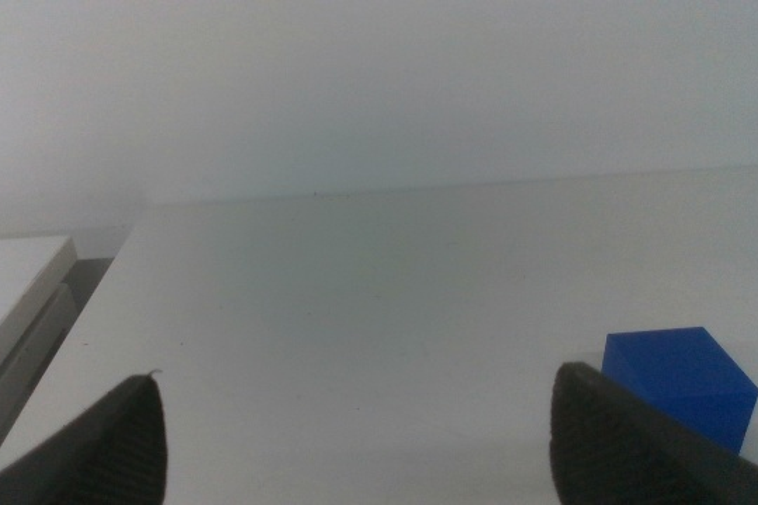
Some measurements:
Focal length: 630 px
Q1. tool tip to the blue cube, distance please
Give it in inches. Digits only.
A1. 9.2

